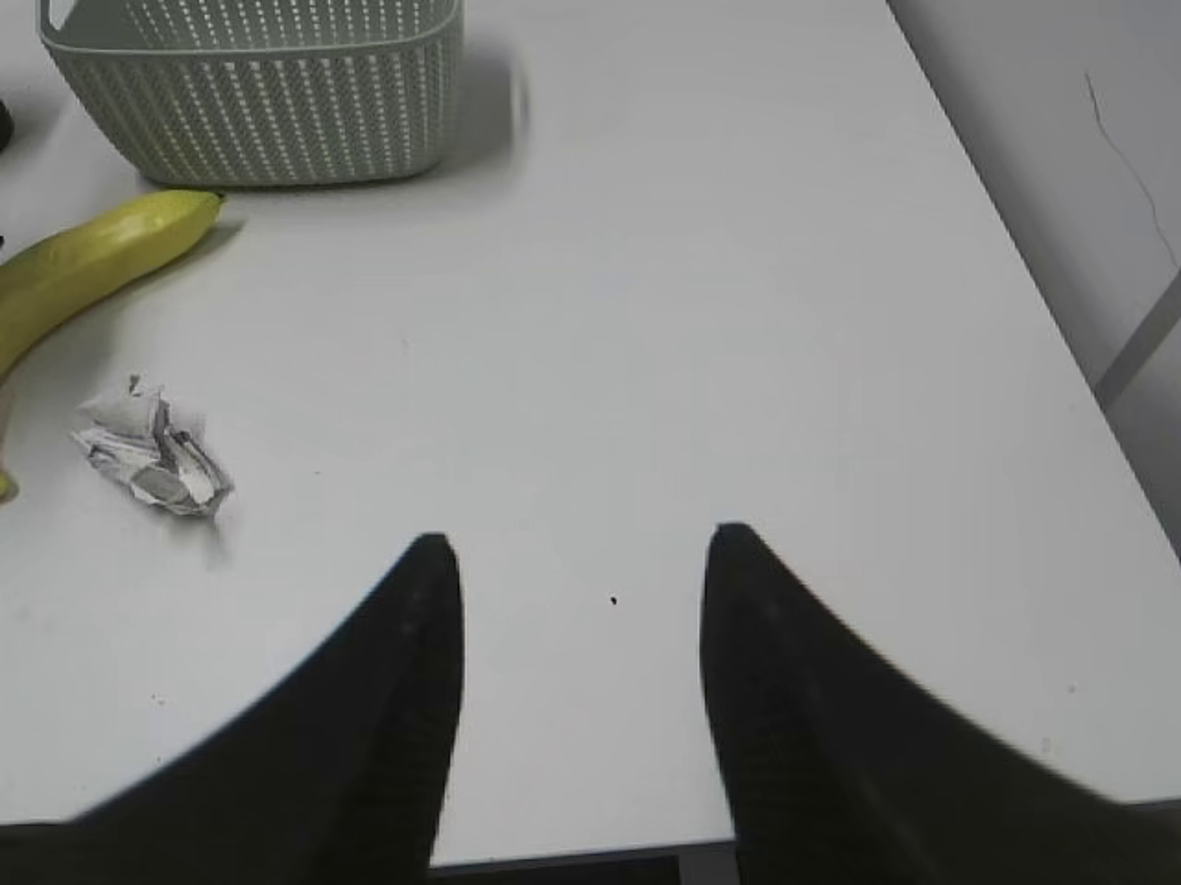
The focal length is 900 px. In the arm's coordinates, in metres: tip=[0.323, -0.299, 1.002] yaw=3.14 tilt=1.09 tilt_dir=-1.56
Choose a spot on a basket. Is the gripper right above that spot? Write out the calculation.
Basket: pixel (214, 93)
Going straight down, the gripper lands: below the image
Error right in the image: about -0.178 m
Error up in the image: about 0.346 m
Image right, in the arm's axes = (cos(yaw), sin(yaw)) = (cos(3.14), sin(3.14)) = (-1.000, 0.002)
Image up, in the arm's axes = (-sin(yaw), cos(yaw)) = (-0.002, -1.000)
Move = error right * image right + error up * image up = -0.178 * (-1.000, 0.002) + 0.346 * (-0.002, -1.000) = (0.177, -0.346) m
Goal = tip + move = (0.323, -0.299) + (0.177, -0.346) = (0.500, -0.645) m
Length of the move = sqrt(0.177^2 + (-0.346)^2) = 0.389 m
Lined up (within 0.02 m)? 0.389 >= 0.02, so no
